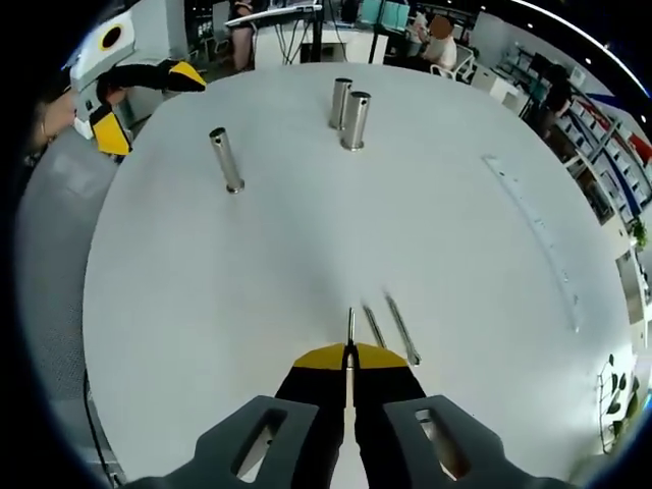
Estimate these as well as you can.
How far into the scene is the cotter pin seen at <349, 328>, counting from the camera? About 133 millimeters from the camera.
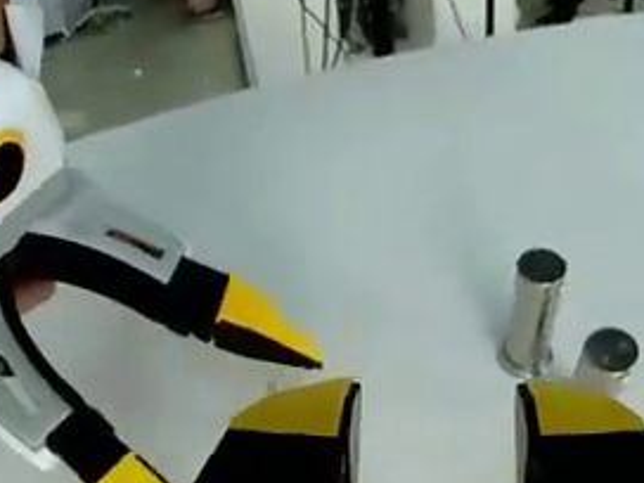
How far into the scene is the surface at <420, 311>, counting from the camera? About 251 millimeters from the camera.
